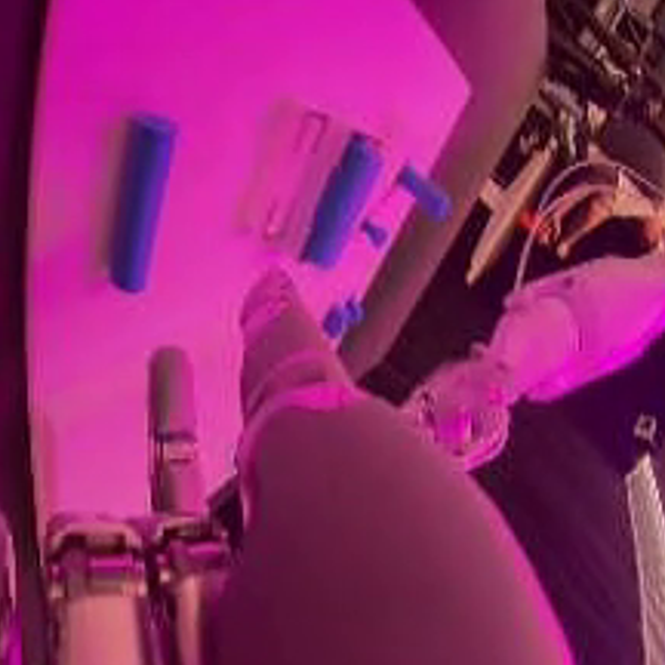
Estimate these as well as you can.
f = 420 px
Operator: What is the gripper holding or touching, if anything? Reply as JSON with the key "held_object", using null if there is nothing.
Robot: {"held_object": null}
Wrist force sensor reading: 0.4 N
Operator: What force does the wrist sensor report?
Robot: 0.4 N
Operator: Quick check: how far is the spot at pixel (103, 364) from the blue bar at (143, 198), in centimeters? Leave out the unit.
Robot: 7.4
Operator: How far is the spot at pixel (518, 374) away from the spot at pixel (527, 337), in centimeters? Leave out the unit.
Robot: 3.4
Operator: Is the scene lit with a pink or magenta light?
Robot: Yes, it is.
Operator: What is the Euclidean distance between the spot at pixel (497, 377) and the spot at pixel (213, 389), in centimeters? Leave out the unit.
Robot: 29.8
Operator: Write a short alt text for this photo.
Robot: A robotic hand reaches over a pink-lit surface with several blue pieces lying on it.
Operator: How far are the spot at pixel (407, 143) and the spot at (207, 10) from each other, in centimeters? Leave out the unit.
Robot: 23.0
